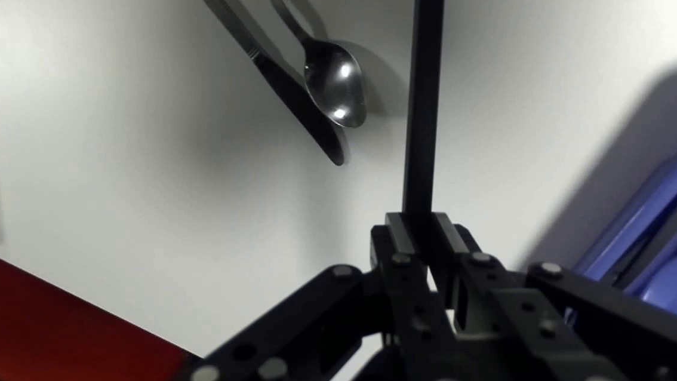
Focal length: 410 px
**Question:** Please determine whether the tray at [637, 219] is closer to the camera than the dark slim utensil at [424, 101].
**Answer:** No

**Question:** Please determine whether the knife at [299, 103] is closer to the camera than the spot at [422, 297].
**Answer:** No

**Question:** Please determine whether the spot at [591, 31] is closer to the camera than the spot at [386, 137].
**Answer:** Yes

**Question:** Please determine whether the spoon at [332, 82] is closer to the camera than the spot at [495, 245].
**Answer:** Yes

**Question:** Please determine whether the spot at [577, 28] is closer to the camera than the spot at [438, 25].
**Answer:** No

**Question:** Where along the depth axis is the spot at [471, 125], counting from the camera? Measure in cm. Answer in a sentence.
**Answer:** The z-distance from the camera to the spot at [471, 125] is 27.6 cm.

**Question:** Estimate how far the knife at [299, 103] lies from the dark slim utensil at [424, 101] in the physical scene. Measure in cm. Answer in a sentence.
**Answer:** A string stretched from the dark slim utensil at [424, 101] to the knife at [299, 103] would measure 15.6 cm.

